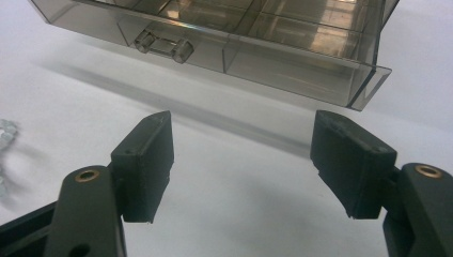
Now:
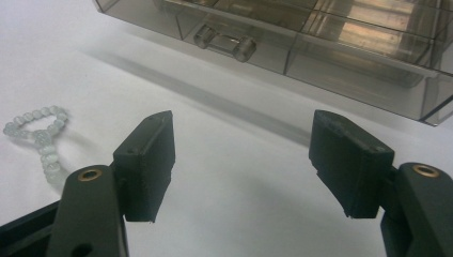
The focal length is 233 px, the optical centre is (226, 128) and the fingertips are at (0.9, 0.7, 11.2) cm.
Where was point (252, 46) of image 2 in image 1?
[189, 48]
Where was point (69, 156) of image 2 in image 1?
[18, 168]
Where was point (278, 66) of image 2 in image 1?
[218, 66]
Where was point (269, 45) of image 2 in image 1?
[207, 46]
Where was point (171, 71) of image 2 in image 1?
[125, 77]
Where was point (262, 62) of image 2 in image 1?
[202, 62]
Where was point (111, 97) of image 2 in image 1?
[64, 107]
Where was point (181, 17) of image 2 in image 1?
[123, 24]
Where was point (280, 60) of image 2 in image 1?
[219, 59]
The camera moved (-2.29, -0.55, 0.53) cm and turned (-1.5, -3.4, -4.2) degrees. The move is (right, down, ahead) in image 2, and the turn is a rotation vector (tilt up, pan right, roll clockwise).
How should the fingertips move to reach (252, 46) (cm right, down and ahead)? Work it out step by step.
Same point in image 1: (189, 48)
Lens distortion: small
With the camera's turn undone = (189, 48) rotated by (1.5, 3.4, 4.2) degrees = (209, 40)
Parallax in x = 209 - 252 = -43 px
Pixels from centre = 209 - 226 = -17 px
Depth = (focal length * move right - pixels from centre * move ahead) / parallax = (233 * (-2.29) - (-17) * 0.53) / (-43) = (-533.57 - (-9.01)) / (-43) = -524.56 / (-43) = 12.2 cm
Right of the camera = (x - centre x) * depth / focal length = (252 - 226) * 12.2 / 233 = 1.4 cm
Down from the camera = (y - centre y) * depth / focal length = (46 - 128) * 12.2 / 233 = -4.3 cm
Offset = (right, down, depth) - fingertips = (1.4, -4.3, 12.2) - (0.9, 0.7, 11.2) = (0.5, -5.0, 1.0) cm
Would the fingertips close on that exact spot? no
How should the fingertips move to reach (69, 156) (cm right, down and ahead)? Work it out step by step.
Same point in image 1: (18, 168)
Lens distortion: small
With the camera's turn undone = (18, 168) rotated by (1.5, 3.4, 4.2) degrees = (40, 146)
Parallax in x = 40 - 69 = -29 px
Pixels from centre = 40 - 226 = -186 px
Depth = (focal length * move right - pixels from centre * move ahead) / parallax = (233 * (-2.29) - (-186) * 0.53) / (-29) = (-533.57 - (-98.58)) / (-29) = -434.99 / (-29) = 15.0 cm
Right of the camera = (x - centre x) * depth / focal length = (69 - 226) * 15.0 / 233 = -10.1 cm
Down from the camera = (y - centre y) * depth / focal length = (156 - 128) * 15.0 / 233 = 1.8 cm
Offset = (right, down, depth) - fingertips = (-10.1, 1.8, 15.0) - (0.9, 0.7, 11.2) = (-11.0, 1.1, 3.8) cm
Would the fingertips close on that exact spot? no
